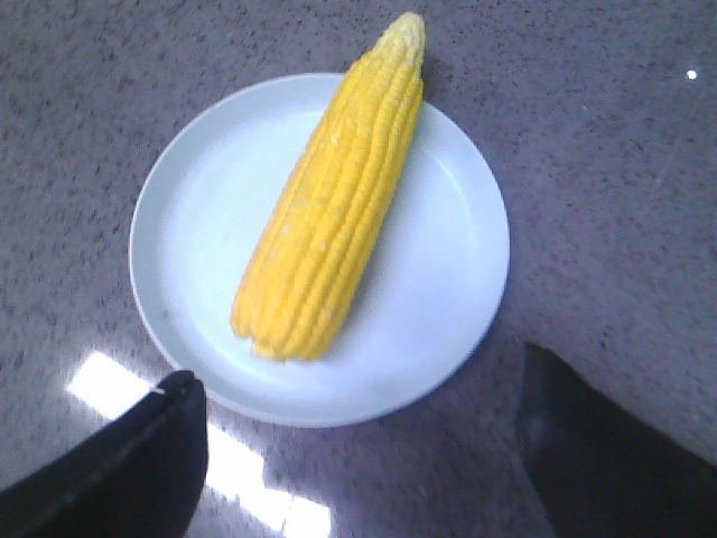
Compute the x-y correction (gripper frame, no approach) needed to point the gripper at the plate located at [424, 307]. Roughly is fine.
Aligning the claw with the plate located at [424, 307] in the gripper's frame takes 0.03 meters to the right and 0.05 meters down.

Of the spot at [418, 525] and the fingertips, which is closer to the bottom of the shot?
The spot at [418, 525] is nearer the bottom of the shot than the fingertips.

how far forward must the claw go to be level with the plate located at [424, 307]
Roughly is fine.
Along the tool axis, the plate located at [424, 307] sits beyond the tool tip by 0.15 meters.

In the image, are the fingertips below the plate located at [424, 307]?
Yes.

